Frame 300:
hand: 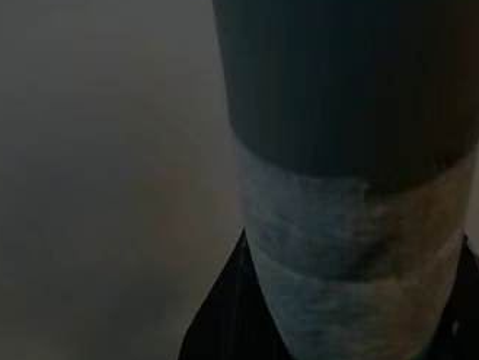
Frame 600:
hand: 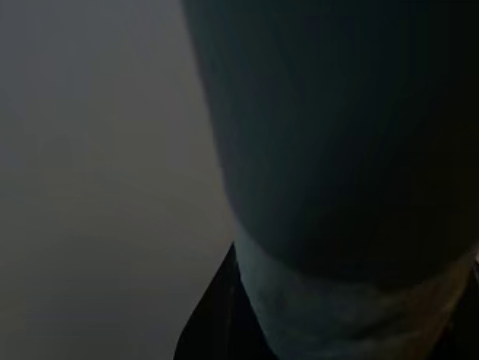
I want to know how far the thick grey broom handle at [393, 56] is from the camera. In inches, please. 2.1
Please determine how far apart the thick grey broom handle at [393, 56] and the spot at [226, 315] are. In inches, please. 1.4
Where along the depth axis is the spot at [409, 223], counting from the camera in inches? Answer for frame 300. 2.2
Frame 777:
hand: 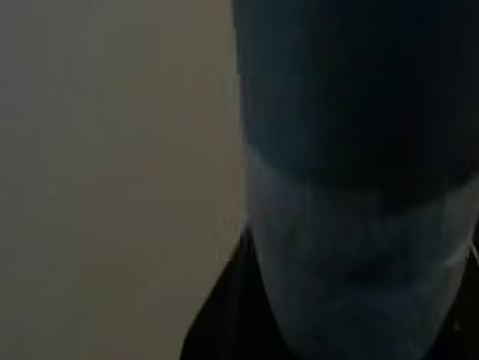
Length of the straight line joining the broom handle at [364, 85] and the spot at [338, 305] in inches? 0.9
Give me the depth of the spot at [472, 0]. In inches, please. 1.8
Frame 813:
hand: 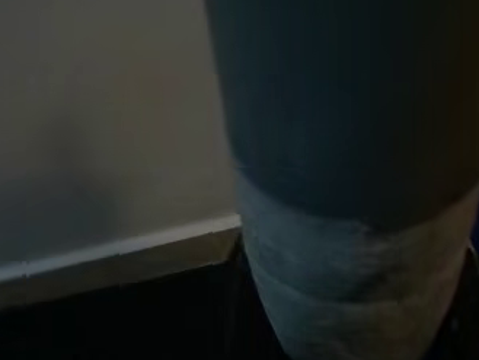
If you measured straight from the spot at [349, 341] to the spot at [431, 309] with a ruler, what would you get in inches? 0.4
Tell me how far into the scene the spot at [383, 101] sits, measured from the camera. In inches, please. 2.0
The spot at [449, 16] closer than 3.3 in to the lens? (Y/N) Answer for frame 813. Y
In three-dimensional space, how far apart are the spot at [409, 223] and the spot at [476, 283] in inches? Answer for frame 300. 0.8
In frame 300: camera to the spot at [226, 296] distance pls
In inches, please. 2.9
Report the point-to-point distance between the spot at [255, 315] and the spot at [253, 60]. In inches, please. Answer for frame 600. 1.2
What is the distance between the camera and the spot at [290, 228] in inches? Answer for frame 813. 2.2
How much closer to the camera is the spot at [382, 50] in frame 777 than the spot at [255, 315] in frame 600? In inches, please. 0.8
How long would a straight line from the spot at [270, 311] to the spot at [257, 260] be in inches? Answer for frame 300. 0.3
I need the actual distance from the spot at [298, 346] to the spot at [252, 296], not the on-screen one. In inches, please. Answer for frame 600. 0.3
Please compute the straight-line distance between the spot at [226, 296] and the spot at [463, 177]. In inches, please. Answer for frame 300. 1.3
